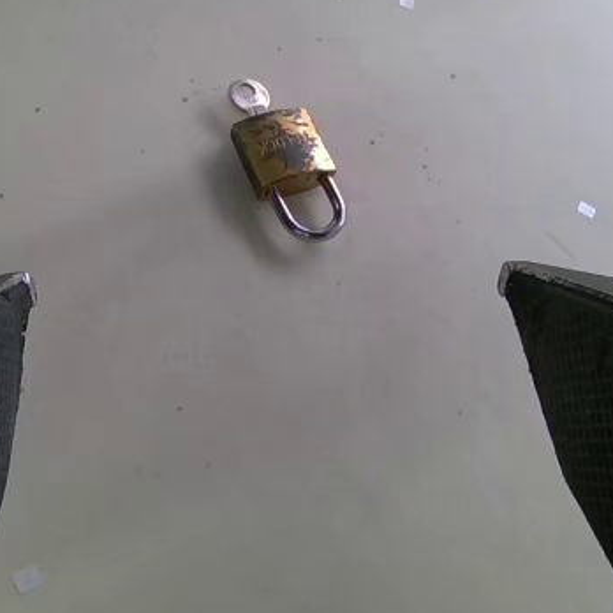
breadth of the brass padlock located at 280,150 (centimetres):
2
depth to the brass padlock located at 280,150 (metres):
0.18
